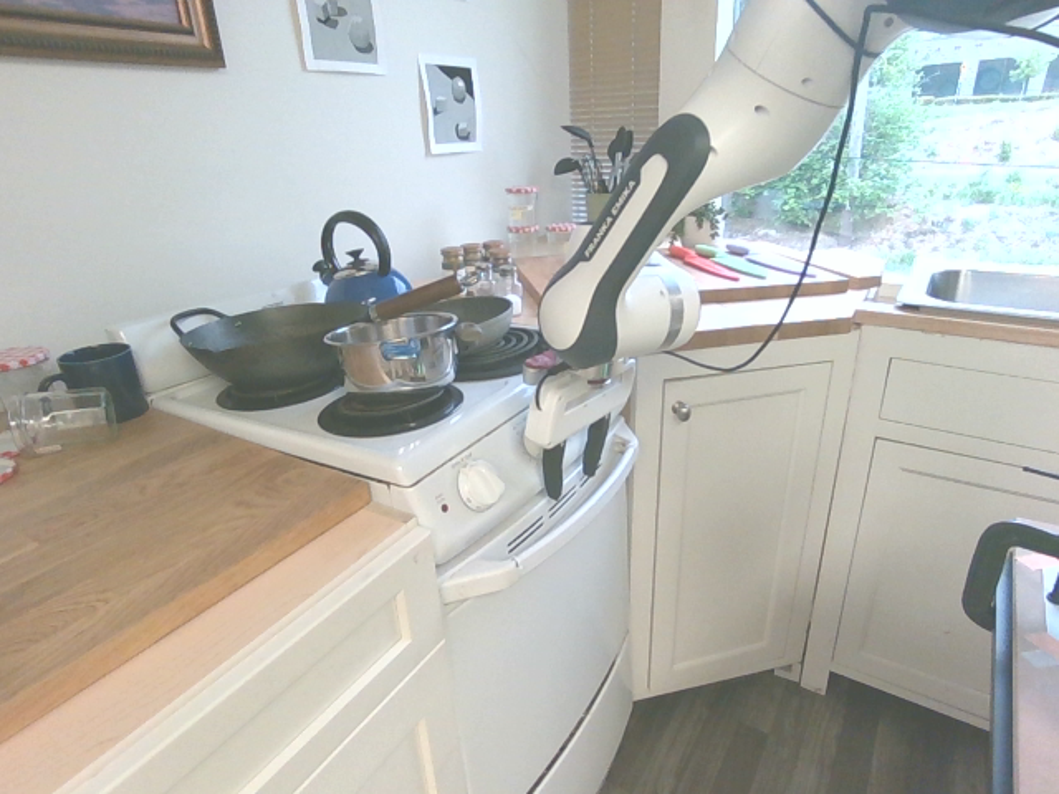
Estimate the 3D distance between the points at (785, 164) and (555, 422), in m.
0.360
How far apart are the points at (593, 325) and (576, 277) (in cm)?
4.9
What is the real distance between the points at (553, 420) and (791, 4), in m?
0.451
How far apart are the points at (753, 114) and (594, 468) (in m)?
0.514
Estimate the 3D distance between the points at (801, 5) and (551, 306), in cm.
31.2
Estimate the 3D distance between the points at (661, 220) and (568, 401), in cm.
27.7
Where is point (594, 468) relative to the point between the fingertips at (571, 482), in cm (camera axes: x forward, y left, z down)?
2.0, -3.3, -1.6
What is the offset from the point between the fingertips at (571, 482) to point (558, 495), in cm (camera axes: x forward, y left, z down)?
-4.4, 2.0, 1.1
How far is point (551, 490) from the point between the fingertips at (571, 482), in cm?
5.0
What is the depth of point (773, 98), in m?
0.504
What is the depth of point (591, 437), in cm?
89.4
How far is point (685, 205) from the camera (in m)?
0.551
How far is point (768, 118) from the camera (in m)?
0.512
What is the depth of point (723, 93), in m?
0.523
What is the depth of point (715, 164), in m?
0.529
